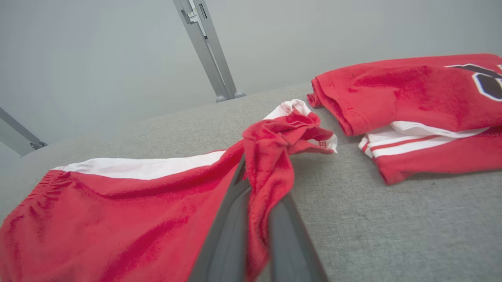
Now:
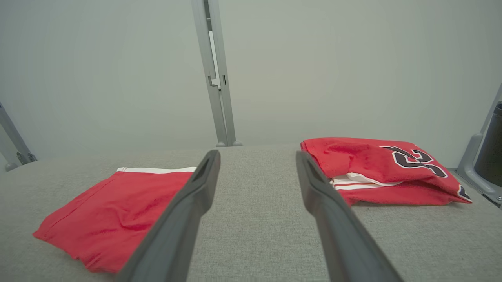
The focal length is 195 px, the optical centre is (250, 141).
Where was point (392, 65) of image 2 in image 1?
out of view
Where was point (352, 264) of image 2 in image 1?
on the gripper
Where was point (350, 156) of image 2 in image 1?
[395, 91]
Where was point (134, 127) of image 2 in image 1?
[122, 95]
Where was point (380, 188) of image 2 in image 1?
[453, 143]
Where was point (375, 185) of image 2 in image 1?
[443, 138]
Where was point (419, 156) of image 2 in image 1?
out of view
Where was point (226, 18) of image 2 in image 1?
out of view
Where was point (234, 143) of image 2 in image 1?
[236, 94]
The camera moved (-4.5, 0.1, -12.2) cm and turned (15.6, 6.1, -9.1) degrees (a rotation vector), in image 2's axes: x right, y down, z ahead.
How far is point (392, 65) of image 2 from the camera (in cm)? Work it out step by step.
In image 1: out of view, so can't triangulate
Estimated depth: about 62.9 cm
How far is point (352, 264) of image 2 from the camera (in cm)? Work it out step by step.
In image 1: it moves with the camera, so can't triangulate
Estimated depth: about 5.2 cm
